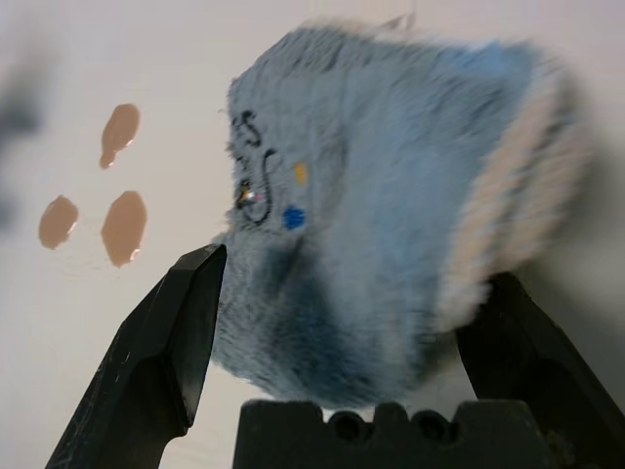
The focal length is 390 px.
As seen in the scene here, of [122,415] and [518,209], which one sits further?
[518,209]

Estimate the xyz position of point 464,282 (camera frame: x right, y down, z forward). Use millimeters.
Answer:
(39, 12, 94)

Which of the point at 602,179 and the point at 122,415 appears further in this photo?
the point at 602,179

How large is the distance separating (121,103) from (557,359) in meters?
0.271

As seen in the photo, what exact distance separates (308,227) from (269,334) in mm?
39

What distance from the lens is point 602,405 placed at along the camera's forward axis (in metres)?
0.068

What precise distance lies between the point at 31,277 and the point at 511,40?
306 mm

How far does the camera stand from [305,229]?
0.134 m

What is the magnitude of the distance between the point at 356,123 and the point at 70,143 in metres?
0.237

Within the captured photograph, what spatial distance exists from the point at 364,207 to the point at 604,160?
0.242 feet

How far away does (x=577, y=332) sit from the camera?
112 mm

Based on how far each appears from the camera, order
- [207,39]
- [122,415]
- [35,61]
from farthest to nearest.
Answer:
[35,61]
[207,39]
[122,415]

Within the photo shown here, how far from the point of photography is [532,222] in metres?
0.096

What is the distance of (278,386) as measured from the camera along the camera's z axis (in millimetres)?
129

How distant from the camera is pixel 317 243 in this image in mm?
129

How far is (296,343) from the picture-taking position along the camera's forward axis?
0.410ft

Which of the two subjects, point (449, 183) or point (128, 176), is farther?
point (128, 176)

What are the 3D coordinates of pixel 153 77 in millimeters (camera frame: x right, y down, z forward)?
(-96, -98, 239)

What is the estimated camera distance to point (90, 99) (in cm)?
27.4

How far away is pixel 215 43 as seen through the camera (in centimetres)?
21.6

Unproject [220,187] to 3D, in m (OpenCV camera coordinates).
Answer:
(-0.043, -0.023, 0.190)

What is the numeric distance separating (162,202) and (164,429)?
0.485ft

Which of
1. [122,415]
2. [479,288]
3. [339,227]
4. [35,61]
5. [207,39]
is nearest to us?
[122,415]
